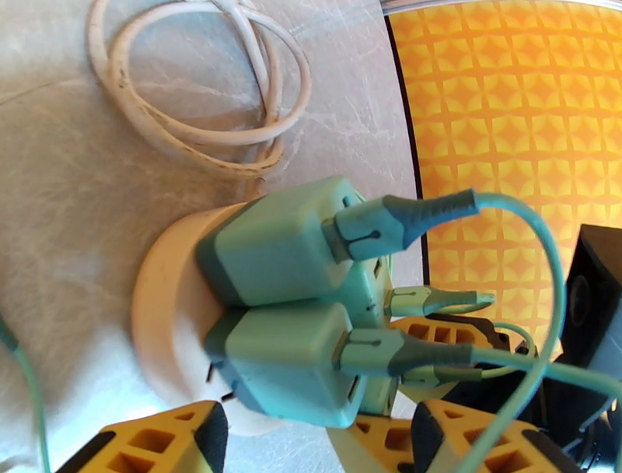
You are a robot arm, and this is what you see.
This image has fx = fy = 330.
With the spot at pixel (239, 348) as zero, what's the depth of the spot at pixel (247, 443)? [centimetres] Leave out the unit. 6.8
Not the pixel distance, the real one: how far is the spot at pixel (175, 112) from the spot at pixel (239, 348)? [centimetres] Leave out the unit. 10.6
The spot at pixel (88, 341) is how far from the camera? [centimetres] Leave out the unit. 9.4
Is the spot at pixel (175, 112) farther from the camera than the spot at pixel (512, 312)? Nope
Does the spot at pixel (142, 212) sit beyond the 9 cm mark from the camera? Yep
